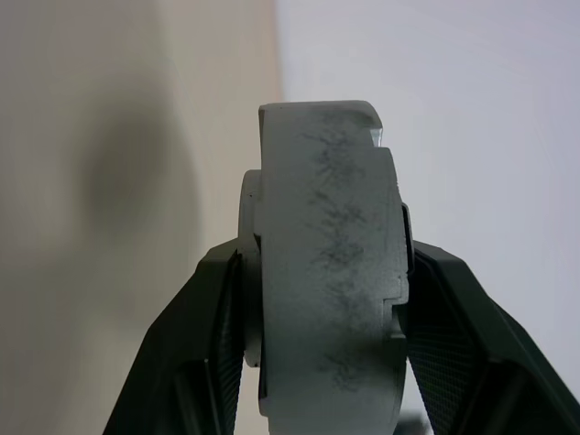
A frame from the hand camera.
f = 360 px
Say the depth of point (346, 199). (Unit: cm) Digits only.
7.4
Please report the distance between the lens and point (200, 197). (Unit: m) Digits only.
0.199
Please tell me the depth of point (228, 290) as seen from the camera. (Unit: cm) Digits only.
7.2
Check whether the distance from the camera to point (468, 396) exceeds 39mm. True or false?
true
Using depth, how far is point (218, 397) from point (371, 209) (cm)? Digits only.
4.6
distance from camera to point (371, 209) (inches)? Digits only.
2.9
